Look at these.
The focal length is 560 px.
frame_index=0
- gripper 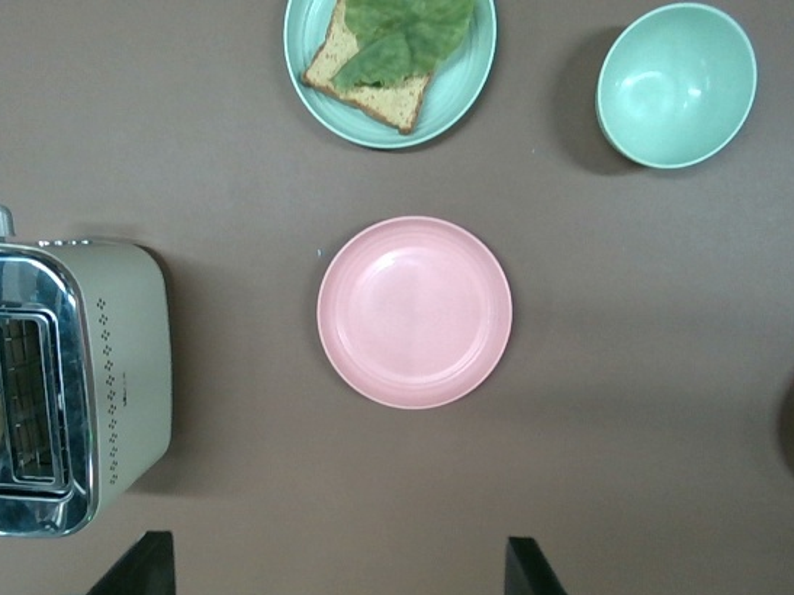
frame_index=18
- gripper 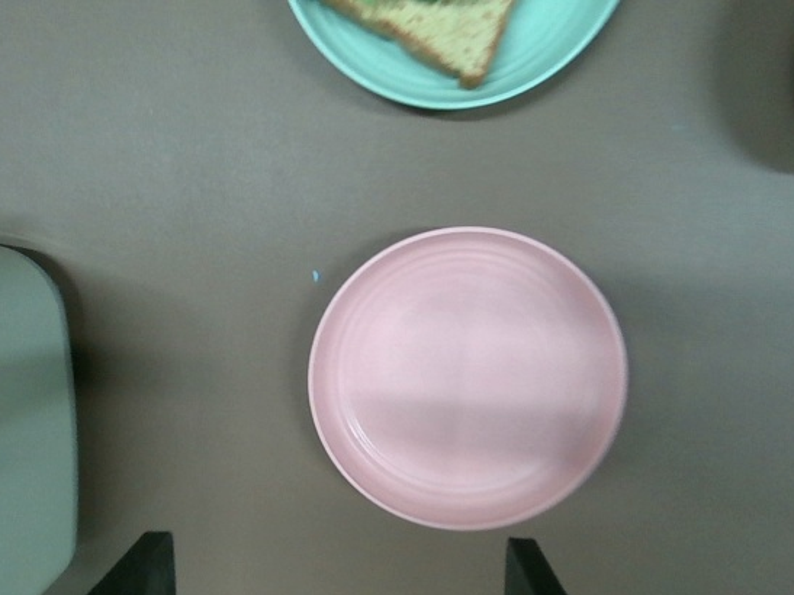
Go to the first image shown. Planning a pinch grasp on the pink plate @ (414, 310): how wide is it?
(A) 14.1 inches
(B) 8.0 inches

B

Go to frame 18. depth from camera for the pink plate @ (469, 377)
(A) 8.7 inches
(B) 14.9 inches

B

